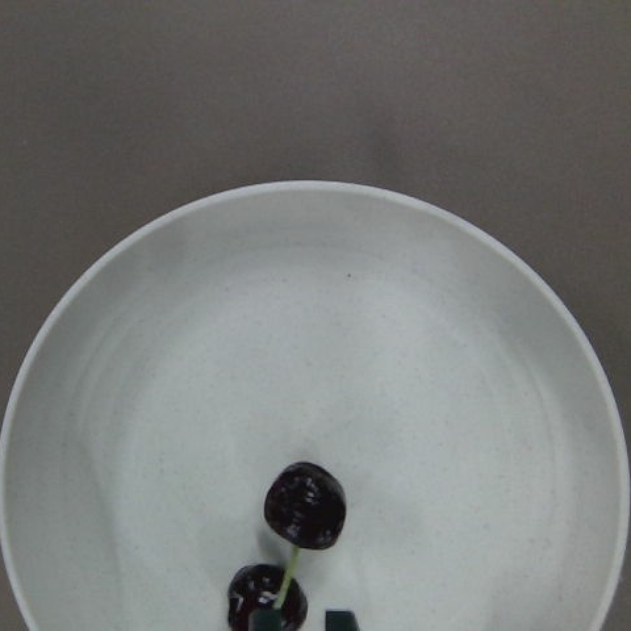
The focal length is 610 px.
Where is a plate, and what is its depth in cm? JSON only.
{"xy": [343, 327], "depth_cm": 21.7}
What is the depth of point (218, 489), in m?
0.221
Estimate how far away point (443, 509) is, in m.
0.215
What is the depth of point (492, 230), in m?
0.215
